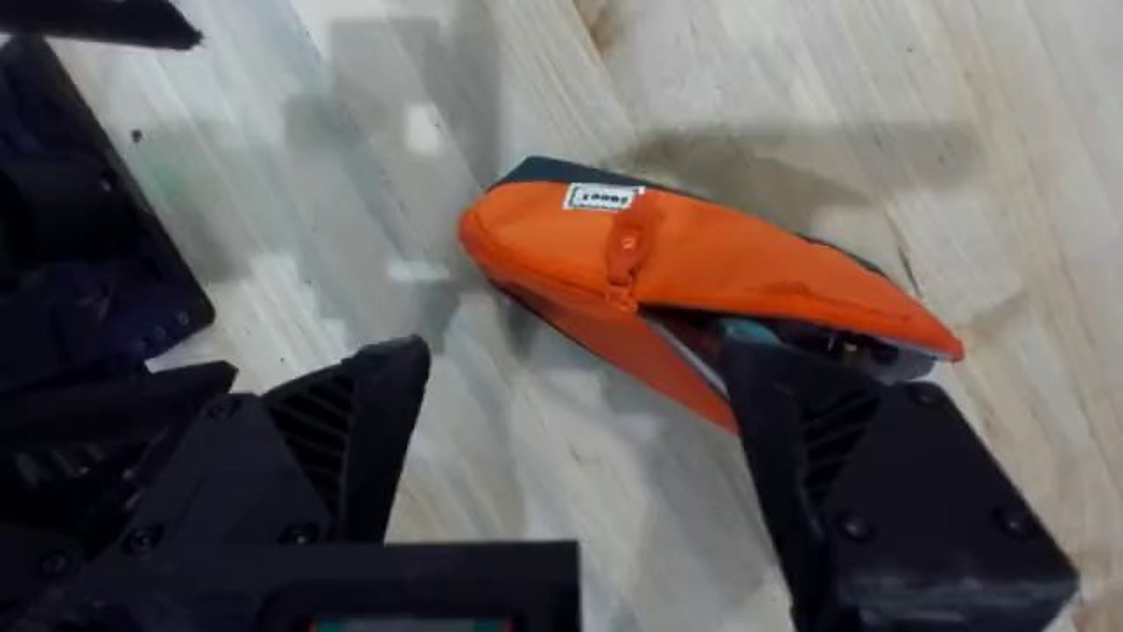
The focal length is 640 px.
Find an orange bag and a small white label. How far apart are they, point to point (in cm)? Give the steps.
Orange bag: at (599, 244), depth ≈ 27.7 cm
Small white label: at (609, 199), depth ≈ 30.4 cm
Difference in the image plane ≈ 2.5 cm
Depth difference = 30.4 − 27.7 = 2.7 cm
Distance = √(difference in the image plane² + depth difference²) = √(2.5² + 2.7²) = 3.7 cm
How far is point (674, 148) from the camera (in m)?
0.337
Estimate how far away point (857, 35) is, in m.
0.309
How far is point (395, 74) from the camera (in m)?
0.354
